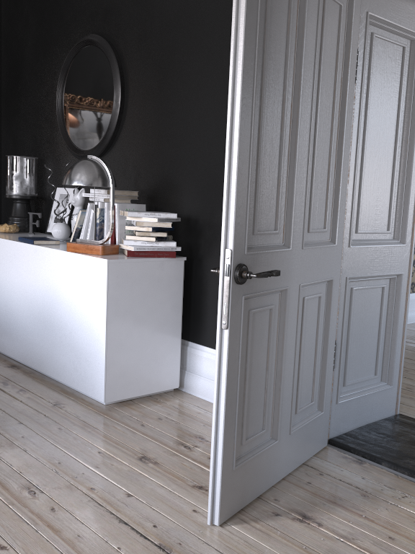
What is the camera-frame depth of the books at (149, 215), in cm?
395.8
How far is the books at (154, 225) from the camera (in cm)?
397.2
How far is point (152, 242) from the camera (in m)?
3.970
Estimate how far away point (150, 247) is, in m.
3.951
